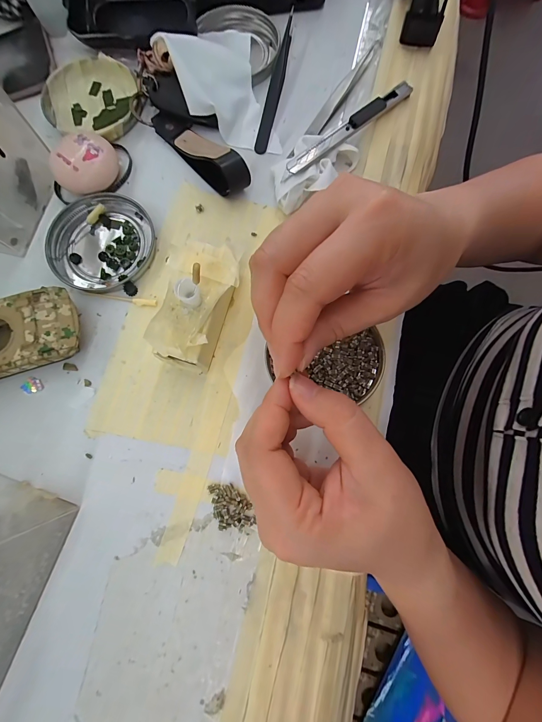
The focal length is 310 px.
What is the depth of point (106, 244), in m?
0.230
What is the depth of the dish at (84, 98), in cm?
25.9
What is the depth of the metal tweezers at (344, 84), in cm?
25.7
